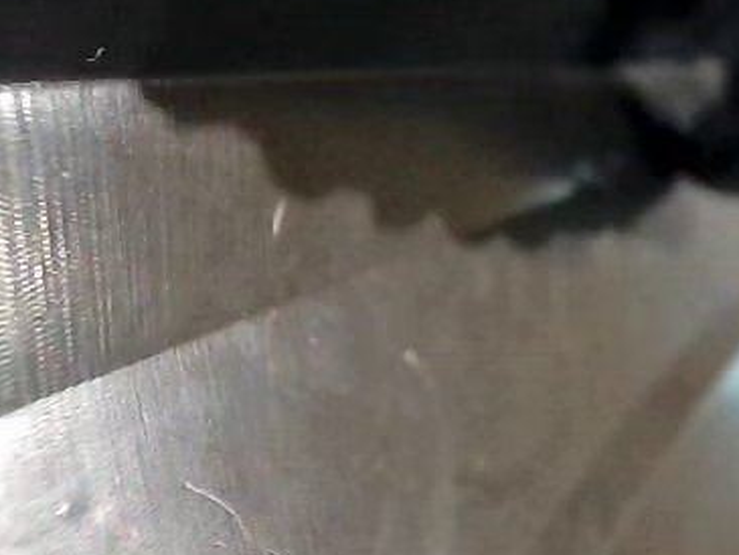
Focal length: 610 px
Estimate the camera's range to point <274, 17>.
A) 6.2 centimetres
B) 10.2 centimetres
A
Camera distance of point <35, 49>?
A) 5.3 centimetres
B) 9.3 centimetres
A
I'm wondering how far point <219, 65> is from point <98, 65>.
1.1 centimetres
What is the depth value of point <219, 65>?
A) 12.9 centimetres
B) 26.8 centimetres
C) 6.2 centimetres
C
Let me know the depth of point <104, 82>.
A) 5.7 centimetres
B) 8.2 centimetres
A
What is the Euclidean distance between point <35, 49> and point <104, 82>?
0.6 centimetres
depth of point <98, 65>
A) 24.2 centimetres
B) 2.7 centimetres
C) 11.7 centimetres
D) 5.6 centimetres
D
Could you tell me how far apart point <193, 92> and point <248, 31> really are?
0.8 centimetres
